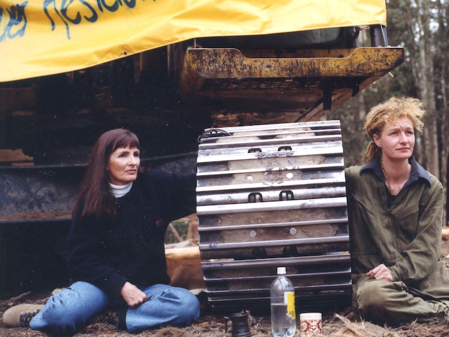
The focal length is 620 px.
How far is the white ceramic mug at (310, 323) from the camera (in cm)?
345.3
